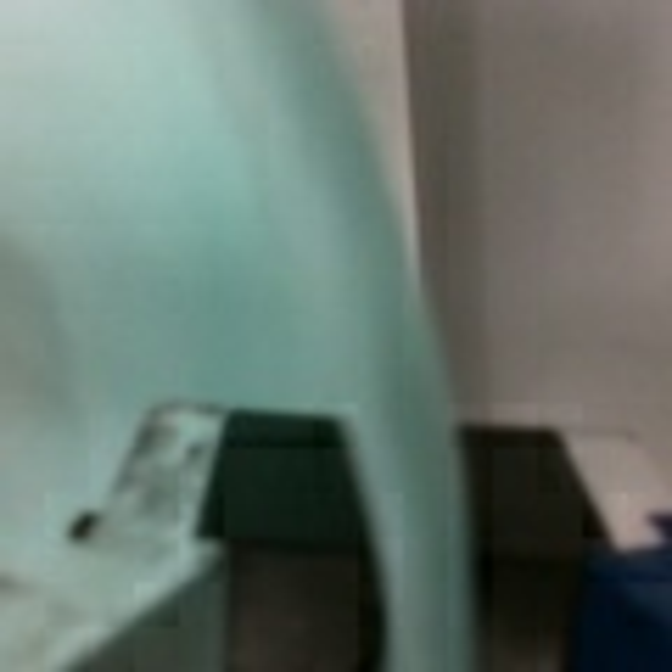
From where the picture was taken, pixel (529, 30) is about 0.117 metres away.
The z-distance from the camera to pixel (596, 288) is 0.125 metres.
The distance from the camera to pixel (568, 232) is 0.123 metres.
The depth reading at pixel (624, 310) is 0.125 metres.
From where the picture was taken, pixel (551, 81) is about 0.118 metres away.
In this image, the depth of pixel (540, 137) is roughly 0.120 metres.
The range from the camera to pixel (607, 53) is 0.116 metres.
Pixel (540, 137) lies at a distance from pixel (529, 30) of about 0.014 metres.
